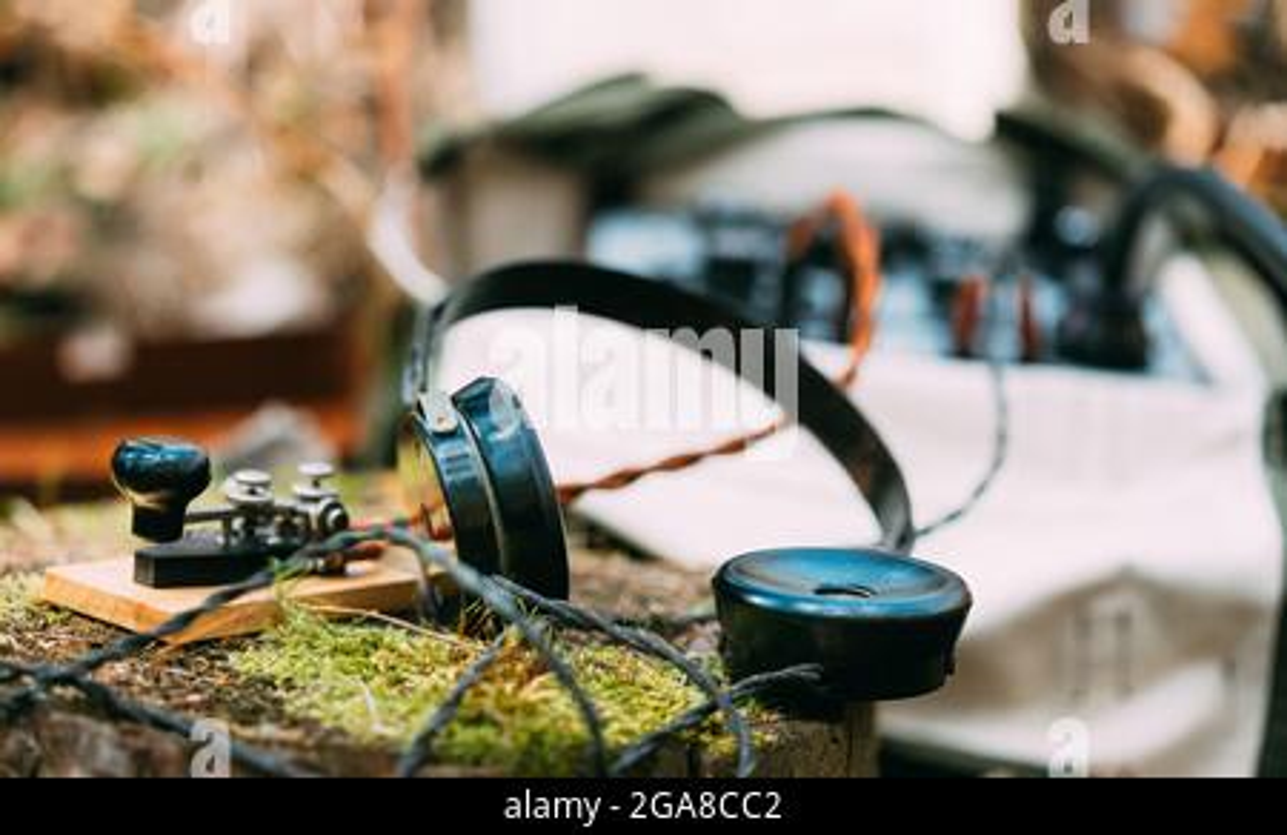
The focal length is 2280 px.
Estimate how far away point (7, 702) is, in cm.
53.6
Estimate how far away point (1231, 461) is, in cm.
81.4
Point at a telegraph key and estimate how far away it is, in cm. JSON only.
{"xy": [227, 524], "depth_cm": 63.0}
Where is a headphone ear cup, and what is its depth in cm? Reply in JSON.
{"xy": [842, 621], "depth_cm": 55.3}
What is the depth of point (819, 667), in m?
0.565
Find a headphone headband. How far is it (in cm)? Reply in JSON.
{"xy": [679, 318], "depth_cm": 65.4}
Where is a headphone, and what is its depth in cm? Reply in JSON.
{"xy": [759, 590], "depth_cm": 56.6}
